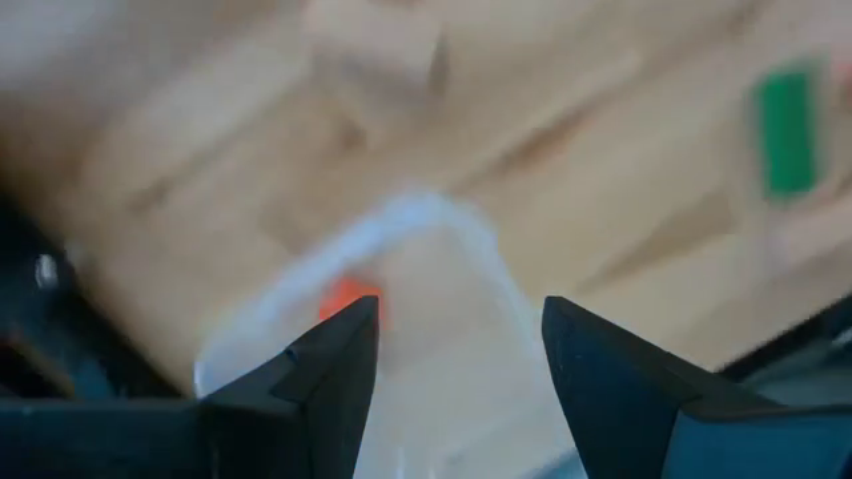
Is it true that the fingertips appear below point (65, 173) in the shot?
yes
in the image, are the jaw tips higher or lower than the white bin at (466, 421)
higher
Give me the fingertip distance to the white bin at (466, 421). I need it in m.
0.220 metres
